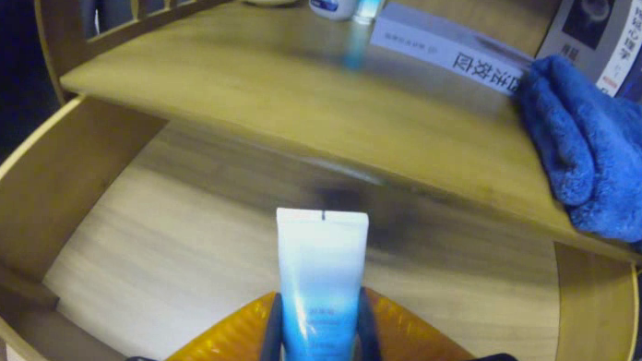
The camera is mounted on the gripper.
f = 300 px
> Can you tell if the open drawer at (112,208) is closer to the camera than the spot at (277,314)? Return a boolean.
false
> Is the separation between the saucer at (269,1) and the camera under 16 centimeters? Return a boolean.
false
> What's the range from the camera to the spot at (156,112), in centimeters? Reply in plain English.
The camera sees the spot at (156,112) at a depth of 15.6 centimeters.
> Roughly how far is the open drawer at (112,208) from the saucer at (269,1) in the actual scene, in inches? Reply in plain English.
As the crow flies, the open drawer at (112,208) to the saucer at (269,1) is 12.8 inches.
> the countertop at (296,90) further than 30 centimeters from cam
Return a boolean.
false
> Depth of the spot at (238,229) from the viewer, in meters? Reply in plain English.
The estimated depth of the spot at (238,229) from the camera is 0.246 meters.
